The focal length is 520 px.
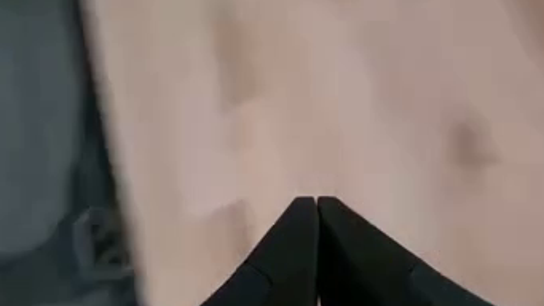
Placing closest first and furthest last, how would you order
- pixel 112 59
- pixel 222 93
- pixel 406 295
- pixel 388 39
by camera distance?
pixel 406 295 → pixel 388 39 → pixel 222 93 → pixel 112 59

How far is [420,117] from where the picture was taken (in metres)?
0.34

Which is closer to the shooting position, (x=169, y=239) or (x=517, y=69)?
(x=517, y=69)

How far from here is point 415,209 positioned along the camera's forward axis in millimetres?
330

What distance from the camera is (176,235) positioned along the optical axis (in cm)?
38.4

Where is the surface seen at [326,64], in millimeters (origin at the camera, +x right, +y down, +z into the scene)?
(39, -64, 371)

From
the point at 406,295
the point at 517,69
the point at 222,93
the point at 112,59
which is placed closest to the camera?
the point at 406,295

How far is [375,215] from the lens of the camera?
0.34 metres

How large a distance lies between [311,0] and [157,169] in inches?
6.88

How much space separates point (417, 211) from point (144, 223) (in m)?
0.20

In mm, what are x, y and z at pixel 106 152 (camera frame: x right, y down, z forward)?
(-135, -1, 422)

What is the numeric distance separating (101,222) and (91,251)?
0.02 m

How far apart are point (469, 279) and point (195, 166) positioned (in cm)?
20.3

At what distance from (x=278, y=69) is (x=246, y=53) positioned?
0.03 m

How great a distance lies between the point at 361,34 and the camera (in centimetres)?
36.7

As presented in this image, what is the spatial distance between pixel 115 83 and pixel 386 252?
1.280 ft

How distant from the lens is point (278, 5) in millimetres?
395

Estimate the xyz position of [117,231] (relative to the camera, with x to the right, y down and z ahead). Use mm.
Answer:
(-115, 58, 386)

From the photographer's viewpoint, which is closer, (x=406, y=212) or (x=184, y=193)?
(x=406, y=212)

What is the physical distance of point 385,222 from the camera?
335 millimetres

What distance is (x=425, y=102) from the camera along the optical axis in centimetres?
34.2

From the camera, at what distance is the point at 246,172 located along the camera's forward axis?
375 millimetres

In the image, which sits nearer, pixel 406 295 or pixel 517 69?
pixel 406 295
